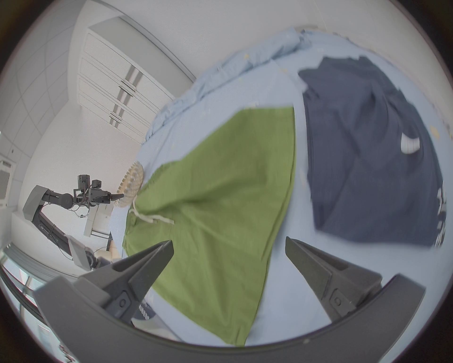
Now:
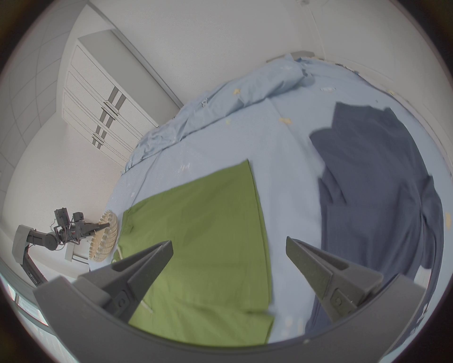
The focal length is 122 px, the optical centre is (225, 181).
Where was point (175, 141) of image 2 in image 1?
[195, 101]
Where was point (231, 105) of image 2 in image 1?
[243, 67]
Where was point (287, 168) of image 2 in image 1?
[282, 91]
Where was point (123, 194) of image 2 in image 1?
[147, 154]
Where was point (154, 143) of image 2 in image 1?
[175, 107]
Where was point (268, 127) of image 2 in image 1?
[271, 75]
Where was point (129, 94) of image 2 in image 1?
[146, 71]
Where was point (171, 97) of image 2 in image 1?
[185, 73]
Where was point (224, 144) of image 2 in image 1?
[238, 91]
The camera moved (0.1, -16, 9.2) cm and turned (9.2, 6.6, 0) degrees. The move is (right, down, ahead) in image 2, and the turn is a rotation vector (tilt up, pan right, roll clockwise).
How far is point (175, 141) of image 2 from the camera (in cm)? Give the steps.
Same point in image 1: (195, 101)
Lens distortion: too large to triangulate
Estimated depth: about 56.6 cm
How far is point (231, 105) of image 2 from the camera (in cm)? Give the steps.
Same point in image 1: (243, 67)
Lens distortion: too large to triangulate
Estimated depth: about 43.0 cm
